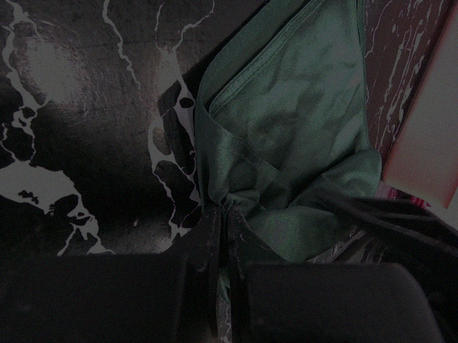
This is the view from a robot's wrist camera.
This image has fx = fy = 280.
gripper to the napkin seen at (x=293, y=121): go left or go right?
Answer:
Right
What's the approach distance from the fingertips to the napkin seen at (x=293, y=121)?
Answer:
Roughly 6 cm
